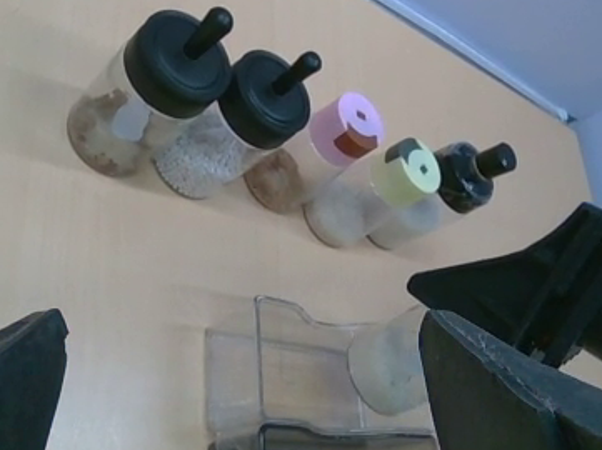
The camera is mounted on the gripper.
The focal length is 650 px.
Q1. On which side, left or right, of the fingers is the pink cap at (347, 129)?
A1. right

Q2. On which side, left or right, of the fingers is the yellow-green cap at (406, 174)?
A2. right

